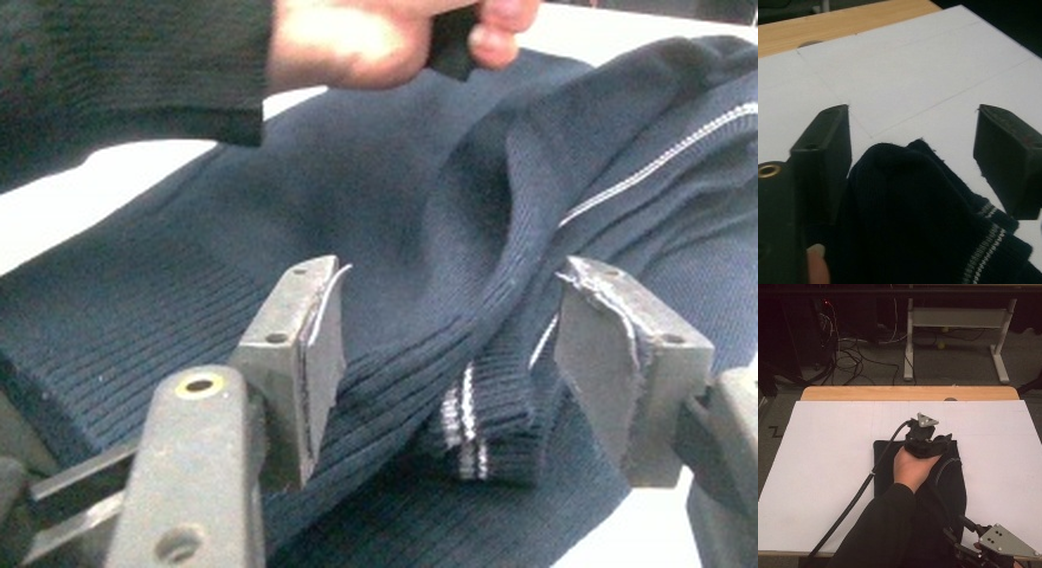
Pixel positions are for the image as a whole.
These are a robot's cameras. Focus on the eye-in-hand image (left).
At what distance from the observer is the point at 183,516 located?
5.1cm

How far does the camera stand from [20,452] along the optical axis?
229mm

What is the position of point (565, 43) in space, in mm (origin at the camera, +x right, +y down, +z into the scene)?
(154, -199, 416)

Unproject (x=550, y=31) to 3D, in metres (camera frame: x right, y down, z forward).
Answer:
(0.151, -0.222, 0.442)

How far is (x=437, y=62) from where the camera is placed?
0.676 feet

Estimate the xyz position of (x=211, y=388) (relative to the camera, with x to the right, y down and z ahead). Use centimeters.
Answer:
(-2.2, 1.4, 7.1)

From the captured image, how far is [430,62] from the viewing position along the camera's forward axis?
206 mm

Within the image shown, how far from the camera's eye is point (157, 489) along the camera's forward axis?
0.054 meters

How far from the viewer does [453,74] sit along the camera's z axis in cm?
20.8

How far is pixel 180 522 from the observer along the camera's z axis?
0.050 metres

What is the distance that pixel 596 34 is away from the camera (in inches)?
16.91

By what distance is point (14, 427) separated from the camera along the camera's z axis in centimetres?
23.8
